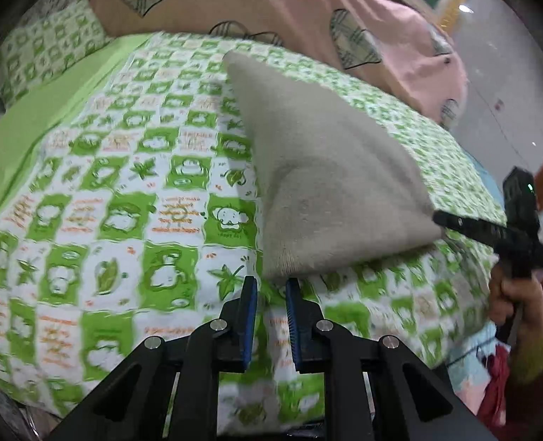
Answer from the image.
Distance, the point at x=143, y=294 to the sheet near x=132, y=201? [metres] 0.08 metres
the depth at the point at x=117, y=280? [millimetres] 110 millimetres
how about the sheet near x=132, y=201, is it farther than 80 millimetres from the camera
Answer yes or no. yes
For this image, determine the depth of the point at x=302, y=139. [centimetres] 15 centimetres
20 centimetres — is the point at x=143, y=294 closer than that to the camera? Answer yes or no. yes
